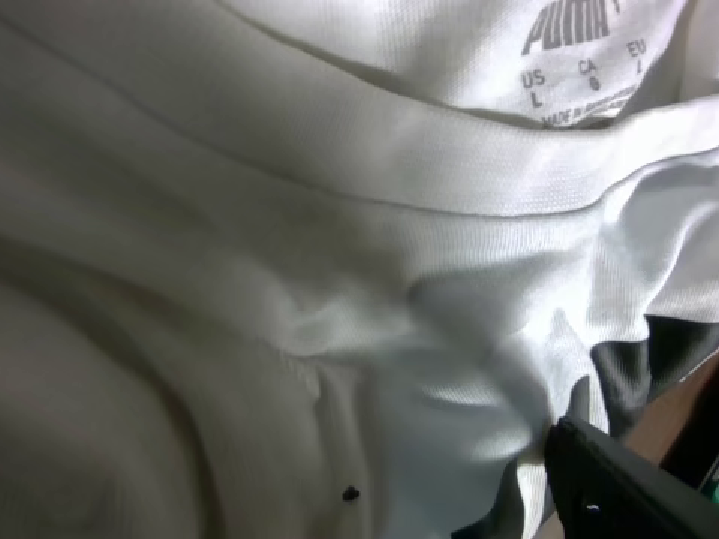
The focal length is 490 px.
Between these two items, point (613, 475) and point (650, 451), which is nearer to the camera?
point (613, 475)

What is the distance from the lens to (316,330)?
0.352 feet

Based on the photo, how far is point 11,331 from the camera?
0.269 feet

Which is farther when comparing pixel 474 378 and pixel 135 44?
pixel 474 378

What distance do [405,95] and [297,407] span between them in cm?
7.2

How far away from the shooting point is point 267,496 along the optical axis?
10.5 centimetres

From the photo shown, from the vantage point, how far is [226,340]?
98mm

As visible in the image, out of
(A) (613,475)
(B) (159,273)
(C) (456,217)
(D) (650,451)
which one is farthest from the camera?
(D) (650,451)

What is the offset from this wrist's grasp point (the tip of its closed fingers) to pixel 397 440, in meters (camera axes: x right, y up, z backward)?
(0.006, -0.006, -0.017)

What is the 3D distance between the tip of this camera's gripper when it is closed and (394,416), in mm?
18

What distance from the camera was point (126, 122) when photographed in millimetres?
84

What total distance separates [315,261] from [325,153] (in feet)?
0.074

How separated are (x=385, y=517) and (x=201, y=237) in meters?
0.078

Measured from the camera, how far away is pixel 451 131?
108 millimetres

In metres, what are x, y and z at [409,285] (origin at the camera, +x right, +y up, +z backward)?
(0.012, -0.004, -0.113)

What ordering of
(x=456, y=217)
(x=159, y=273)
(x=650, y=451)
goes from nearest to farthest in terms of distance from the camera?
(x=159, y=273), (x=456, y=217), (x=650, y=451)

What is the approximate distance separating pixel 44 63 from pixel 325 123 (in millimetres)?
47

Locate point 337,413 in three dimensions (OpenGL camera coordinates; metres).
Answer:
(-0.005, -0.033, -0.110)

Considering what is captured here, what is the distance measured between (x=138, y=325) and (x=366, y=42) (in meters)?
0.073

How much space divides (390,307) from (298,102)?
0.049 metres

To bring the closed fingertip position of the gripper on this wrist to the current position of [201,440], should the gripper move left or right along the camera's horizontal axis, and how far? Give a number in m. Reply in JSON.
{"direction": "left", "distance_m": 0.035}

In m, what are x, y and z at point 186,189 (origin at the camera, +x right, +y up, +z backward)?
(-0.032, 0.015, -0.091)

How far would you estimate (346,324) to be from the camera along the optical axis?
11.0cm

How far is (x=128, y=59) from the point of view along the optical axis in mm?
82

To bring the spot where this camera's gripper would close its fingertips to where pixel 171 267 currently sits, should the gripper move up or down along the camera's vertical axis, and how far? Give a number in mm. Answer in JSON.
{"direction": "up", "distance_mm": 34}

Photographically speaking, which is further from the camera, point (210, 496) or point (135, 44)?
point (210, 496)

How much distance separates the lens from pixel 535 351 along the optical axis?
121 mm
